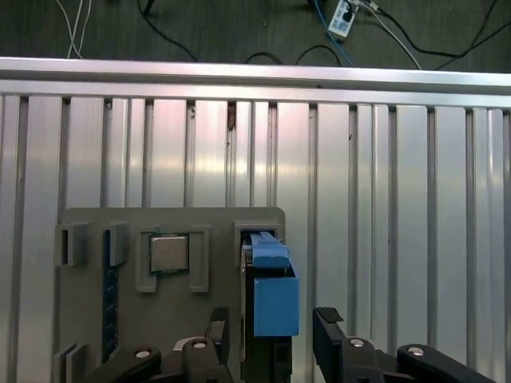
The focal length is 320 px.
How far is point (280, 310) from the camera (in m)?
0.144
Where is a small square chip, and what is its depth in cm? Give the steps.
Location: (169, 254)
Endpoints: (151, 253), (188, 253)
Span in the image = 188 - 151 = 37 px
Actual span ~ 3.2 cm
Distance from the camera = focal length * actual span / span in the image = 320 * 3.2 / 37 = 27.7 cm
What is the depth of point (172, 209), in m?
0.295
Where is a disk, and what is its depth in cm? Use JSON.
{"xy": [271, 303], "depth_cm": 14.4}
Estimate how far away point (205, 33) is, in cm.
116.4
